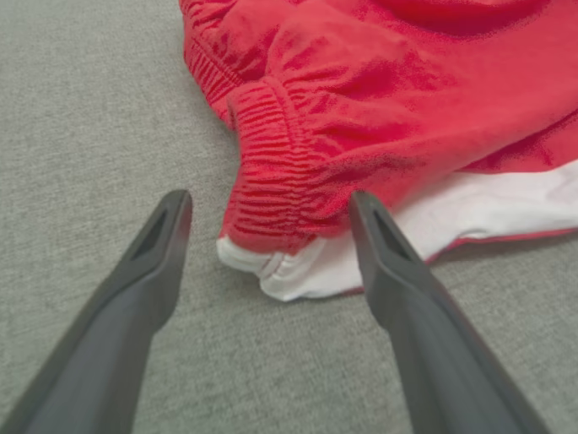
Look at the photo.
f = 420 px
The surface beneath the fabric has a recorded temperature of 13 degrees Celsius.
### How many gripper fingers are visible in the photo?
Two gripper fingers are visible.

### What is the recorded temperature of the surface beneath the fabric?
The recorded temperature of the surface is 13 degrees Celsius.

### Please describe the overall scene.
A crumpled red and white piece of fabric with a gathered, elastic-looking edge lies on a plain grey surface. Two dark gripper fingers reach in from the bottom of the view, on either side of part of the fabric.

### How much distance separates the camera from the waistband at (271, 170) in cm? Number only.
10.8

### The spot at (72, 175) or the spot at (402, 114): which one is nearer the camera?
spot at (402, 114)

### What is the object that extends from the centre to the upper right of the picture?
It is a piece of red fabric with a gathered edge and a white section, which appears to be a garment.

